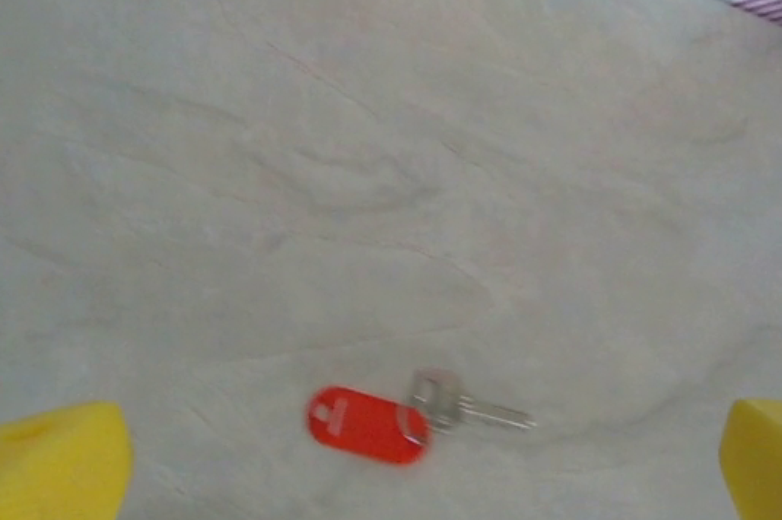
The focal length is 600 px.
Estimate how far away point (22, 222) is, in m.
0.226
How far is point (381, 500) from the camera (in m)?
0.220
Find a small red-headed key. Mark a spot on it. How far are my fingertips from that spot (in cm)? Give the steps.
Where the fingertips would meet: pixel (425, 433), depth ≈ 9.3 cm
Small red-headed key: pixel (362, 424), depth ≈ 22.7 cm
Ahead = object depth - fingertip depth = 22.7 - 9.3 = 13.4 cm
Right of the fingertips ≈ -2.3 cm
Down from the fingertips ≈ 4.8 cm
Straight-line distance = √(ahead² + right² + down²) = √(13.4² + (-2.3)² + 4.8²) = 14.4 cm
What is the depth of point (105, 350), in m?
0.215
